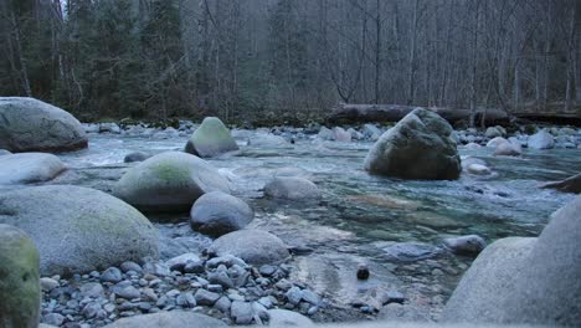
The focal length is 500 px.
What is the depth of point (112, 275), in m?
3.071
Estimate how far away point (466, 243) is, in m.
3.779
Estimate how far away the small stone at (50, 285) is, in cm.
286.5
